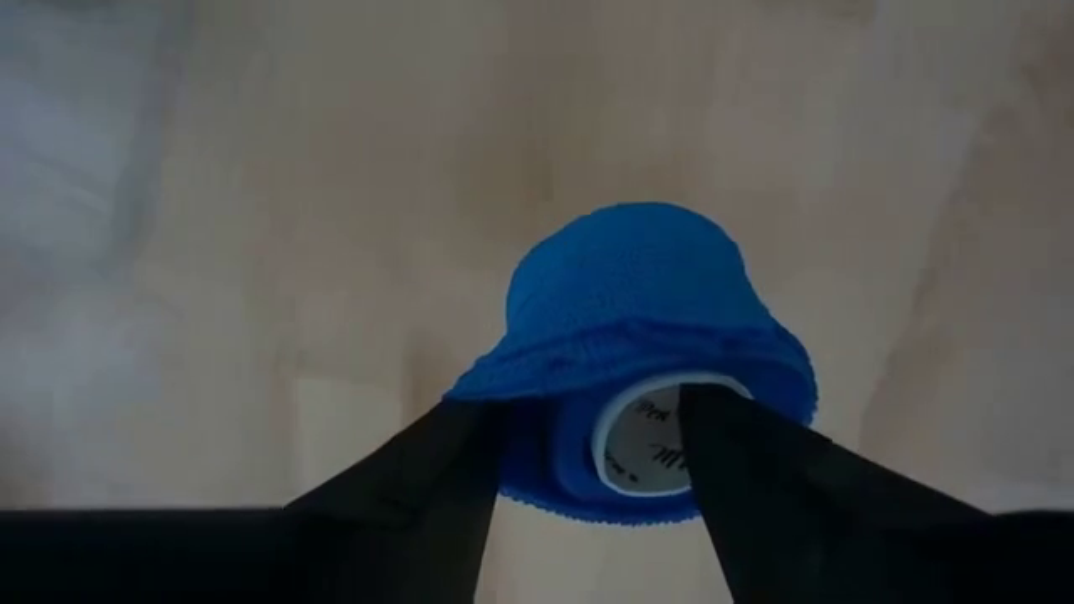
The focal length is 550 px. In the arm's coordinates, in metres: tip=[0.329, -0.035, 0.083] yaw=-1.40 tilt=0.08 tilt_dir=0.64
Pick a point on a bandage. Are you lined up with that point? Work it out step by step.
Bandage: at (646, 363)
Spot straight below the gripper: (590, 401)
Error right in the image ~ 0.009 m
Error up in the image ~ 0.015 m
Image right, in the arm's axes = (cos(yaw), sin(yaw)) = (cos(-1.40), sin(-1.40)) = (0.170, -0.985)
Image up, in the arm's axes = (-sin(yaw), cos(yaw)) = (0.985, 0.170)
Move = error right * image right + error up * image up = 0.009 * (0.170, -0.985) + 0.015 * (0.985, 0.170) = (0.016, -0.006) m
Goal = tip + move = (0.329, -0.035) + (0.016, -0.006) = (0.345, -0.041) m
Length of the move = sqrt(0.016**2 + (-0.006)**2) = 0.017 m
Lined up (within 0.02 m)? 0.017 < 0.02, so yes
